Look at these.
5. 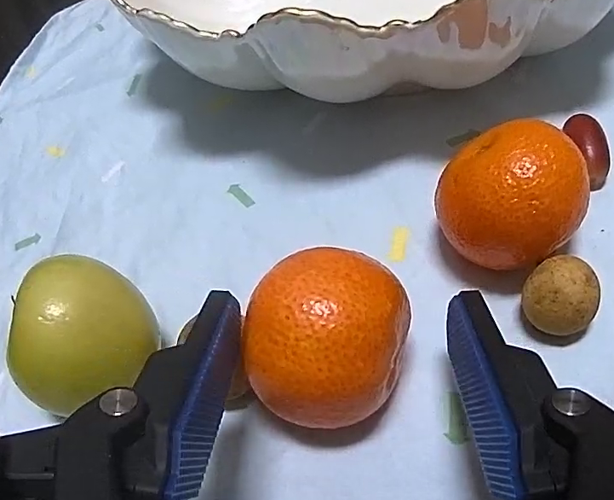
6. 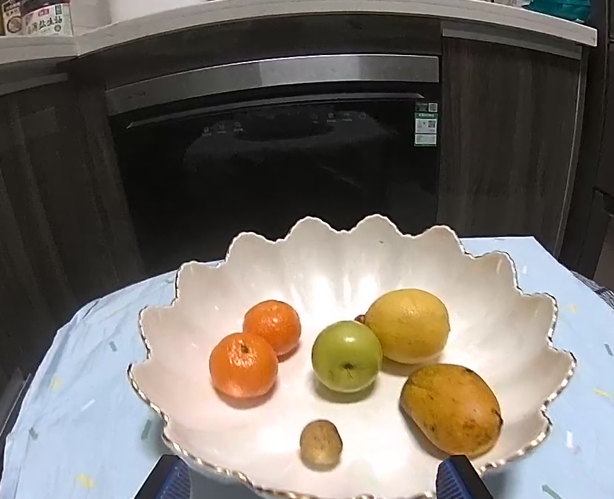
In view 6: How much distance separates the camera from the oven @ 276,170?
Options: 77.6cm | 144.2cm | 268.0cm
77.6cm
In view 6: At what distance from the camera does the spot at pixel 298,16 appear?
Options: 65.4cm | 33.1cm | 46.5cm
65.4cm
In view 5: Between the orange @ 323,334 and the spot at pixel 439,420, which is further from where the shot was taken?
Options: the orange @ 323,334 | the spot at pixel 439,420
the spot at pixel 439,420
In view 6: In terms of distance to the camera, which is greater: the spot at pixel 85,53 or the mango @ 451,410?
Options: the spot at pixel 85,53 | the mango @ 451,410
the spot at pixel 85,53
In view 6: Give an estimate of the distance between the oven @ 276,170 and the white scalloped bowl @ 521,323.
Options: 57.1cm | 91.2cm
57.1cm
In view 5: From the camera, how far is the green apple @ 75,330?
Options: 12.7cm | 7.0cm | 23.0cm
12.7cm
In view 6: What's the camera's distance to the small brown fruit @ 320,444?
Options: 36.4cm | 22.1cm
22.1cm
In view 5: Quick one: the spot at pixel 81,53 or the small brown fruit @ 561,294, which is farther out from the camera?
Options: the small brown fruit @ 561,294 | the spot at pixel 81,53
the spot at pixel 81,53
